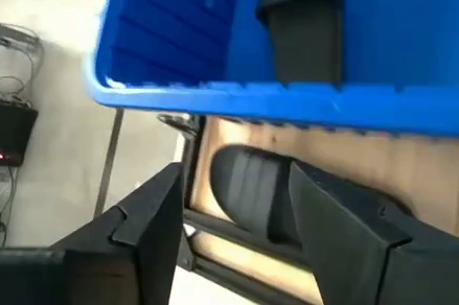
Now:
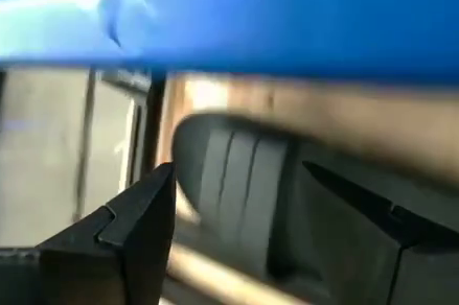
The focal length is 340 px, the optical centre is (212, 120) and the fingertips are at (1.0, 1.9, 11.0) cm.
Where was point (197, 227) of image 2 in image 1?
[223, 221]
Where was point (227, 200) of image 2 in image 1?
[244, 200]
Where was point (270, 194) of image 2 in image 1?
[270, 194]
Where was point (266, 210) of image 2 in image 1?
[267, 205]
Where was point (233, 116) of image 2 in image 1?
[251, 147]
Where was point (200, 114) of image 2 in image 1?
[229, 145]
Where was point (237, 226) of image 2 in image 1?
[250, 217]
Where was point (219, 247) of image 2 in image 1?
[237, 232]
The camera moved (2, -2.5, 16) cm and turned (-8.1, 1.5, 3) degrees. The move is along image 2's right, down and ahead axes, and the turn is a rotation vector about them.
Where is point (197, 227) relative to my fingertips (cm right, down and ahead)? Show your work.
Match in image 1: (223, 221)
Lens distortion: small
With the camera's turn undone = (223, 221) rotated by (8.1, -1.5, -3) degrees = (218, 170)
Shift in y = 170 - 227 = -57 px
Pixels from centre = 170 - 120 = 50 px
Depth = (focal length · move down - pixels from centre · move ahead) / shift = (340 · (-2.5) - 50 · 16) / (-57) = (-850 - 800) / (-57) = -1650 / (-57) = 28.9 cm
Right of the camera = (x - centre x) · depth / focal length = (197 - 212) · 28.9 / 340 = -1.3 cm
Down from the camera = (y - centre y) · depth / focal length = (227 - 120) · 28.9 / 340 = 9.1 cm
Offset = (right, down, depth) - fingertips = (-1.3, 9.1, 28.9) - (1.0, 1.9, 11.0) = (-2.3, 7.2, 17.9) cm
Would closing now pinch that exact spot? no
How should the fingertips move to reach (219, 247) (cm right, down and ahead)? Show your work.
Match in image 1: (237, 232)
Lens distortion: small
With the camera's turn undone = (237, 232) rotated by (8.1, -1.5, -3) degrees = (232, 179)
Shift in y = 179 - 247 = -68 px
Pixels from centre = 179 - 120 = 59 px
Depth = (focal length · move down - pixels from centre · move ahead) / shift = (340 · (-2.5) - 59 · 16) / (-68) = (-850 - 944) / (-68) = -1794 / (-68) = 26.4 cm
Right of the camera = (x - centre x) · depth / focal length = (219 - 212) · 26.4 / 340 = 0.5 cm
Down from the camera = (y - centre y) · depth / focal length = (247 - 120) · 26.4 / 340 = 9.9 cm
Offset = (right, down, depth) - fingertips = (0.5, 9.9, 26.4) - (1.0, 1.9, 11.0) = (-0.5, 8.0, 15.4) cm
Would closing now pinch that exact spot? no
